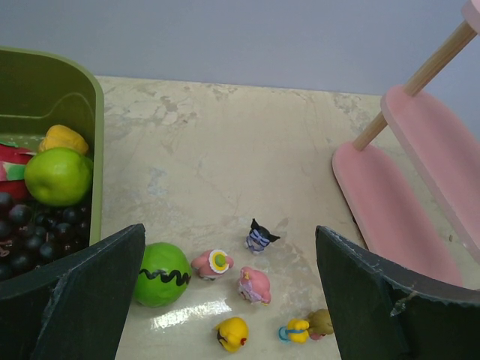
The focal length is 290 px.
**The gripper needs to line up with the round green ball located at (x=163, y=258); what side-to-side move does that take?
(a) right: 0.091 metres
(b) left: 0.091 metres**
b

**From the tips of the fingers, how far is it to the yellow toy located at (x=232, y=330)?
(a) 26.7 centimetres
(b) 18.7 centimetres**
a

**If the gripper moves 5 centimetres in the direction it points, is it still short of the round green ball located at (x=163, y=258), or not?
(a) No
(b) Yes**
b

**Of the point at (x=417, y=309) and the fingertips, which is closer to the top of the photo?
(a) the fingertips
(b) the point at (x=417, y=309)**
a

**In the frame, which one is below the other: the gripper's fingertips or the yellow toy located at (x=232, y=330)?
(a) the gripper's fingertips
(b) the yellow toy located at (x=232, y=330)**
b

